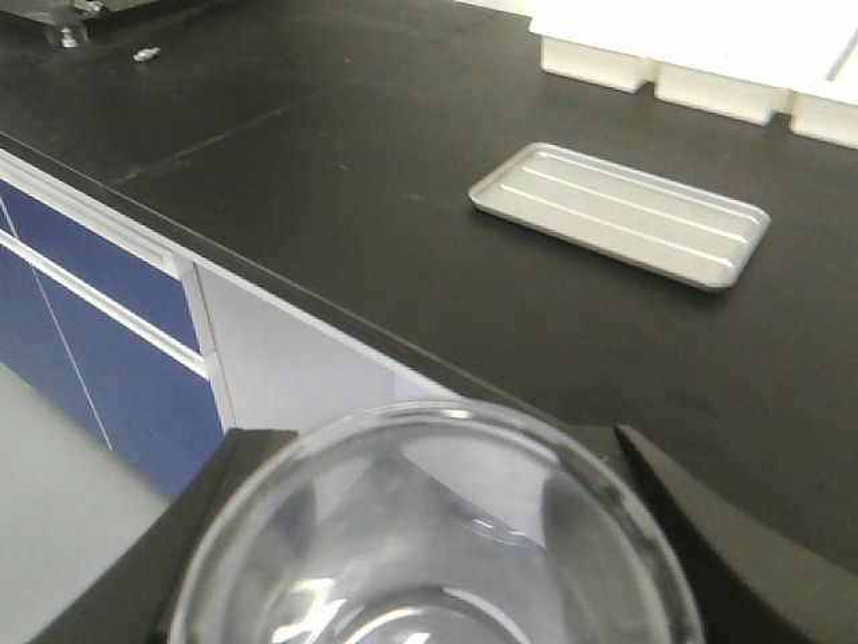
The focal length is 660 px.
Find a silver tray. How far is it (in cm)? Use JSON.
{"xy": [692, 235], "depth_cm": 58.8}
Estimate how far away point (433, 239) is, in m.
0.58
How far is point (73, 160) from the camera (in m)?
0.71
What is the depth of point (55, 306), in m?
1.00
